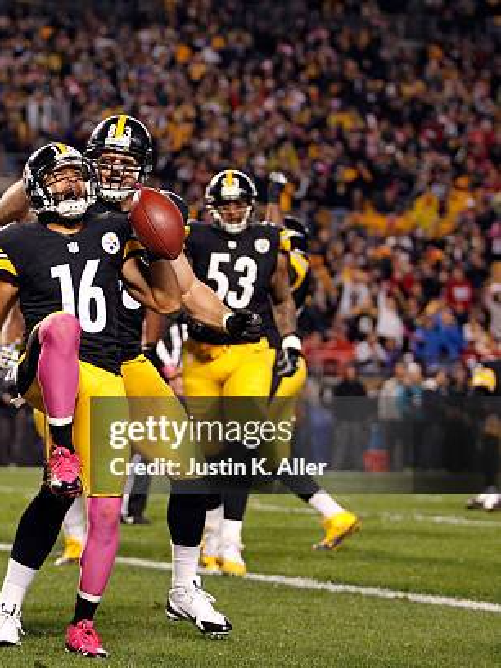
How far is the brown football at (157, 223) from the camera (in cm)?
1302.3
